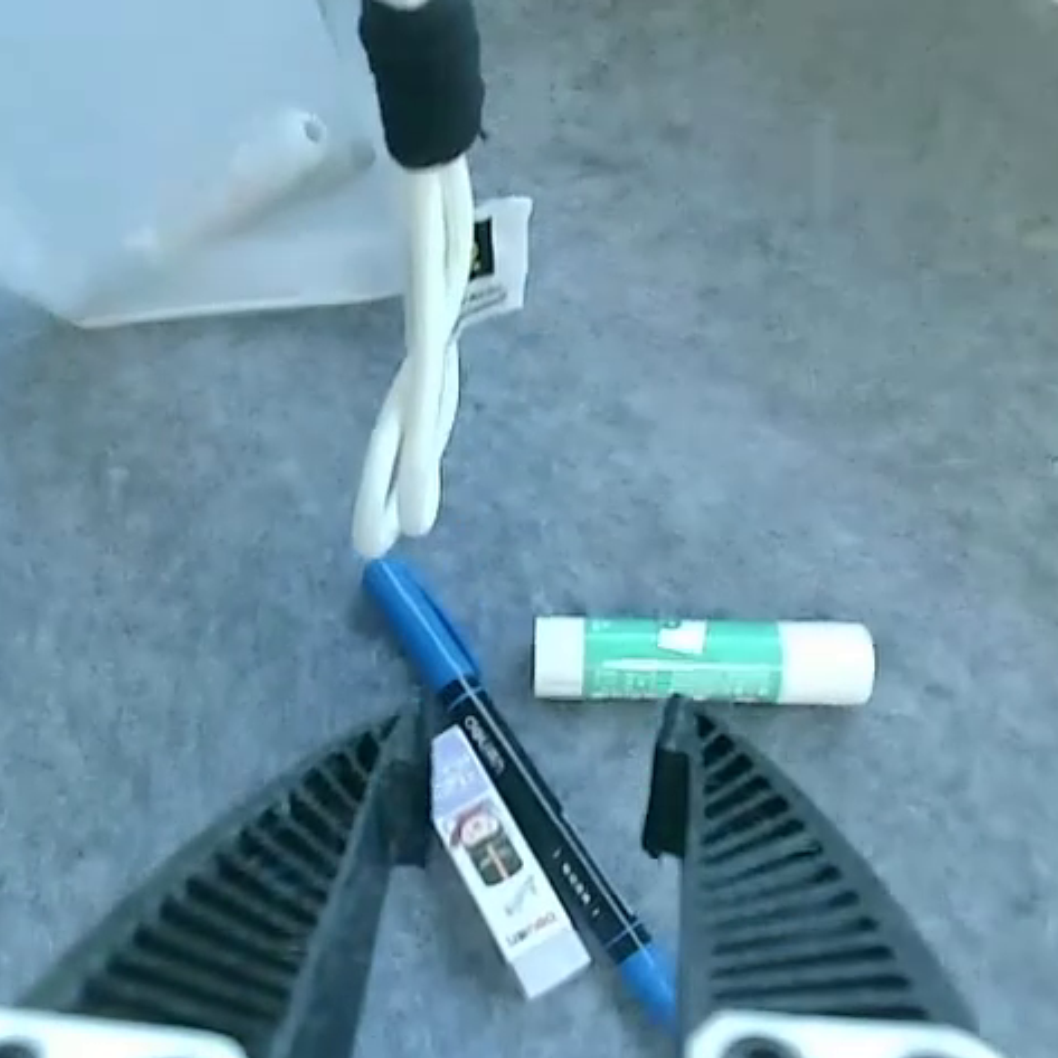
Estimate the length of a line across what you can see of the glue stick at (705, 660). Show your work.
Real size ≈ 8.2 cm
Edge pixels: (533, 656), (875, 665)
Size in pixels = √((875 − 533)² + (665 − 656)²) = 342 px
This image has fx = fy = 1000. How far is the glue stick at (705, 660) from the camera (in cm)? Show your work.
Depth = focal length × real size ÷ size in pixels = 1000 × 8.2 ÷ 342 = 24.0 cm
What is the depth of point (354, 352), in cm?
31.2
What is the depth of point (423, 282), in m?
0.178
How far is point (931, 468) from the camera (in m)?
0.287
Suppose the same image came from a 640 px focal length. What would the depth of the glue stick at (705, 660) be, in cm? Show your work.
Depth = focal length × real size ÷ size in pixels = 640 × 8.2 ÷ 342 = 15.3 cm
